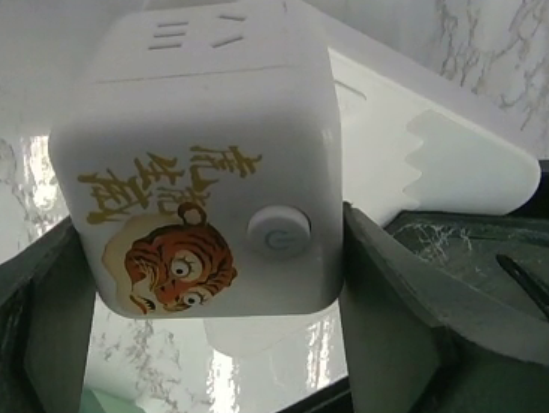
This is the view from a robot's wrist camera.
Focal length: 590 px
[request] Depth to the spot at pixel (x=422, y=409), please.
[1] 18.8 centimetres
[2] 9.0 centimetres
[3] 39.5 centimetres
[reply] 2
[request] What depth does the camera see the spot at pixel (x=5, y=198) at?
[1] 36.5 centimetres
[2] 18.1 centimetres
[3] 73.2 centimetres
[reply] 2
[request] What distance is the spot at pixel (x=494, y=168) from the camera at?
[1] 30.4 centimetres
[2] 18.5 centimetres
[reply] 2
